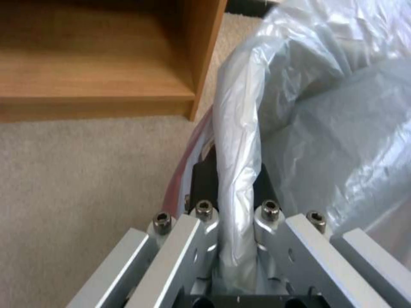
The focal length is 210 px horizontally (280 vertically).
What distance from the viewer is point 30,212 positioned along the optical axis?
34.9cm

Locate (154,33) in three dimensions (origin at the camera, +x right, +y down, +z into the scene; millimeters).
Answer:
(-120, -213, 492)

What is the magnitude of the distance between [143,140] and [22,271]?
0.256 metres

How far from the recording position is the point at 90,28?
0.445m

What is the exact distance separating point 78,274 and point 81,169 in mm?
144

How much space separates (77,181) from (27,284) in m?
0.137

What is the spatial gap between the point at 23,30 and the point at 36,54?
52 millimetres

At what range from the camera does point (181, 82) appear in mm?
456

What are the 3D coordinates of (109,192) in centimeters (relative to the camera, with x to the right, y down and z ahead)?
(-18.4, 5.6, 39.6)

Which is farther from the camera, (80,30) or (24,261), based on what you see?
(80,30)

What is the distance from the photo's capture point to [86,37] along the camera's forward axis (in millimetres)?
432

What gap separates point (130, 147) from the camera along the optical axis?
0.440 m

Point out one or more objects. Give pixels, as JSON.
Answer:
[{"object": "garbage bag", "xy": [235, 183]}]

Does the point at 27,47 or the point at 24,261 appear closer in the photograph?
the point at 24,261

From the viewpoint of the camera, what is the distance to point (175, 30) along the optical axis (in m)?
0.517

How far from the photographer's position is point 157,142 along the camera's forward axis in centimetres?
46.3

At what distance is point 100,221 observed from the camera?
1.225ft

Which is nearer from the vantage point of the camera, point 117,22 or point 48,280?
point 48,280
